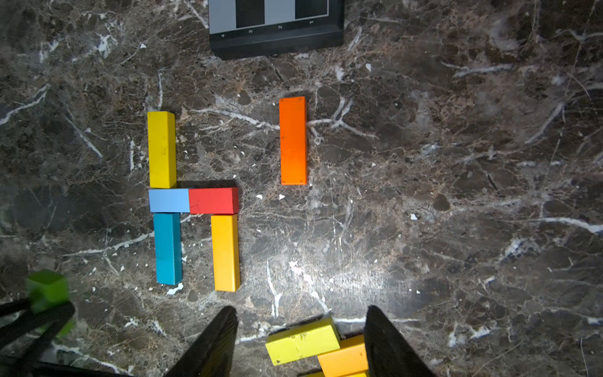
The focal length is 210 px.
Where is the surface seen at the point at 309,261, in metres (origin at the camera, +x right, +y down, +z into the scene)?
(0.013, 0.079, 0.257)

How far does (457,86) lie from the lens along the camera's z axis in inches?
8.28

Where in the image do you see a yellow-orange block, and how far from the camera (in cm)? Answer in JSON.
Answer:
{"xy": [225, 253], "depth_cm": 26.2}

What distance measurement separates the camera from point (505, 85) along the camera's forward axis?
0.20 metres

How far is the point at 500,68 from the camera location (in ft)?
0.66

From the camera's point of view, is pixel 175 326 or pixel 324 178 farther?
pixel 175 326

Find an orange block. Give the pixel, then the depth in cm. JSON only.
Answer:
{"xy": [292, 140], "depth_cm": 23.4}

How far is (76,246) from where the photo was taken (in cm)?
33.2

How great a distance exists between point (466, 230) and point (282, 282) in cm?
21.2

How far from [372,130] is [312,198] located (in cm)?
9.6

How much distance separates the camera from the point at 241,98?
0.26m

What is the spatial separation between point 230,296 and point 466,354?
0.922ft

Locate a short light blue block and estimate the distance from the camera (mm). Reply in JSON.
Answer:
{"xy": [168, 200], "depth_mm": 272}

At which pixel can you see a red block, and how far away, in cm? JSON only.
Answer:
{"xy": [214, 200], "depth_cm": 25.9}

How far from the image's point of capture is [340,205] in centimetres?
24.3

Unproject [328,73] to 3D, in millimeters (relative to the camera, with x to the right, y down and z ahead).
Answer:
(33, -123, 234)

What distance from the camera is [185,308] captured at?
0.984 feet

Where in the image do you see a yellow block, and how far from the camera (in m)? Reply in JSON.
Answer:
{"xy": [160, 150], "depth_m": 0.269}

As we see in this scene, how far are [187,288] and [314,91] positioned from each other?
29.5 cm

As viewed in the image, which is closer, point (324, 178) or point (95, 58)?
point (324, 178)

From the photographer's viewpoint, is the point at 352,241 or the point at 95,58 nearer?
the point at 352,241

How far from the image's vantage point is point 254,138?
25.8cm
